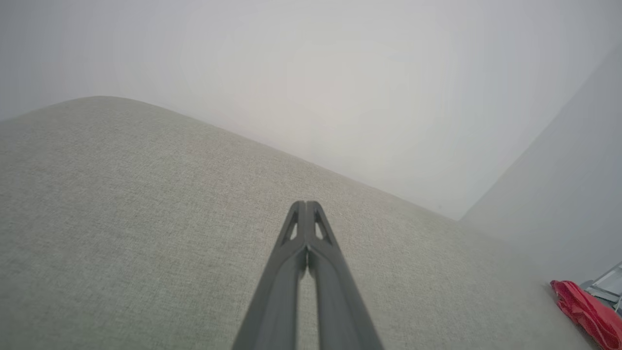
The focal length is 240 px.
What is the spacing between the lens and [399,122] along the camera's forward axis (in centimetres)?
64.1

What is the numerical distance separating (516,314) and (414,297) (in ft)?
0.643

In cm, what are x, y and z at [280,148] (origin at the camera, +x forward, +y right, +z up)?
(65.1, -8.5, 4.6)

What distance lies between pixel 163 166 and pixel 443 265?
1.376 ft

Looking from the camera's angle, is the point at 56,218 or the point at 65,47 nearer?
the point at 56,218

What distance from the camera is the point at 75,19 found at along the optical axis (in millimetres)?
490

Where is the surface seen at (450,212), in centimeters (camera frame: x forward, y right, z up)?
(80.4, 46.9, -16.2)

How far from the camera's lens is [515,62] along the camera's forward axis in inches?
22.81

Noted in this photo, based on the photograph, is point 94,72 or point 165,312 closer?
point 165,312

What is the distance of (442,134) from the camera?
26.21 inches

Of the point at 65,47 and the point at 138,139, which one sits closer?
the point at 138,139

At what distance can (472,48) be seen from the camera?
558 mm

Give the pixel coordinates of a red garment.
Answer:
[585, 313]

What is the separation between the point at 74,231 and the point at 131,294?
0.081 metres

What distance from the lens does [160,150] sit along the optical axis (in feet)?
1.075

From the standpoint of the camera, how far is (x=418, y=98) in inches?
24.08

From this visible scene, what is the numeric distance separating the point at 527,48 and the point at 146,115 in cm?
85.4

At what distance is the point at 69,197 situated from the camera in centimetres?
21.7
